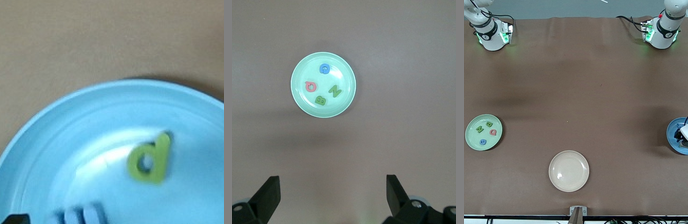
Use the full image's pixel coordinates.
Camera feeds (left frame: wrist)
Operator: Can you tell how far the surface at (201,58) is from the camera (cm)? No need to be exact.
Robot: 25 cm
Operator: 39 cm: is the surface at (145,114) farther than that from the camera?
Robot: no
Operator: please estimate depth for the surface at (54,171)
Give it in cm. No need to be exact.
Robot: 28 cm
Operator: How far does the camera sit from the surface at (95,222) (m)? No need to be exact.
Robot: 0.27 m
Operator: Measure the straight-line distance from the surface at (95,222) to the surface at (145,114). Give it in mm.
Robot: 78 mm
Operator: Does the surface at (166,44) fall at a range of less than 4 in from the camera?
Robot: no
